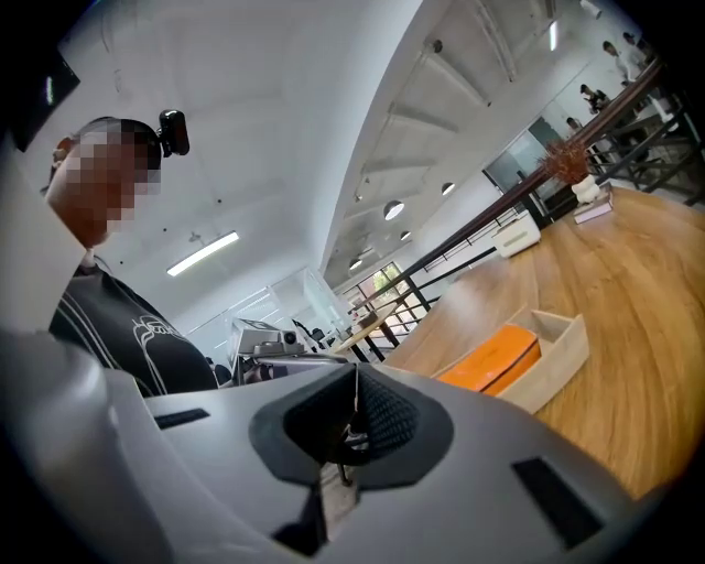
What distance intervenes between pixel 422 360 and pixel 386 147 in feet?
14.29

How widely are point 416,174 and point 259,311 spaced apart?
571.6 centimetres

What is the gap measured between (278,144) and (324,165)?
1.19 meters

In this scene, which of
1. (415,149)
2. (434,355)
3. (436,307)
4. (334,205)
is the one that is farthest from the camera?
(415,149)

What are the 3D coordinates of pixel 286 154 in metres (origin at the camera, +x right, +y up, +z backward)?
(-1.147, 2.217, -2.355)

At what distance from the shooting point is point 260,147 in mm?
2009

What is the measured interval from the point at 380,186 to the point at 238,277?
4.33 meters

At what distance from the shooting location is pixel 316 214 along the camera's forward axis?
2.65 metres

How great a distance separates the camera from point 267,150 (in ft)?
6.94

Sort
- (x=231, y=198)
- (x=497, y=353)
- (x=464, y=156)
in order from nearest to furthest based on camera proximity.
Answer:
1. (x=497, y=353)
2. (x=231, y=198)
3. (x=464, y=156)

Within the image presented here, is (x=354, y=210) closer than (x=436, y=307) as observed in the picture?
No

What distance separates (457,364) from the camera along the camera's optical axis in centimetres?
23.5

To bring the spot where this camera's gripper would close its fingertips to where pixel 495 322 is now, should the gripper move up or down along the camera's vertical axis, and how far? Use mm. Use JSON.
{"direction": "down", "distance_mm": 53}

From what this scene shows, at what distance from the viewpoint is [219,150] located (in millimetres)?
1657

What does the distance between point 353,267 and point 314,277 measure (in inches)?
110.38

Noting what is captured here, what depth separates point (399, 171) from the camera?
13.211ft

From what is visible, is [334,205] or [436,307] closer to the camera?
[436,307]

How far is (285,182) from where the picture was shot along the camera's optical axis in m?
2.82

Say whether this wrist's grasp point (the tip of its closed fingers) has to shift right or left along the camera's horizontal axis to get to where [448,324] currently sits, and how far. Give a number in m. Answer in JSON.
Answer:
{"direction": "right", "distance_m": 0.357}

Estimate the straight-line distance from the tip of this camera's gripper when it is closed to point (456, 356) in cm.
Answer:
40.1

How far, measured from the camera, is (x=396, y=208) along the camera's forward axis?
3437mm

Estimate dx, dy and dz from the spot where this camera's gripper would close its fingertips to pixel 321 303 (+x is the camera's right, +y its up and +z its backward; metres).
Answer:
(-0.733, -0.429, -3.666)

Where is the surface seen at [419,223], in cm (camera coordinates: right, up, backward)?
(284.4, 257.3, -668.2)

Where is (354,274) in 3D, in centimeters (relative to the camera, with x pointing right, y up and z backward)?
(3.7, 31.1, -664.2)

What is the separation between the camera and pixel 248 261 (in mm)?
3770

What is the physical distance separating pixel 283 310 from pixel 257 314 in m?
0.57

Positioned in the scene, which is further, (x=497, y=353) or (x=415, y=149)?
(x=415, y=149)
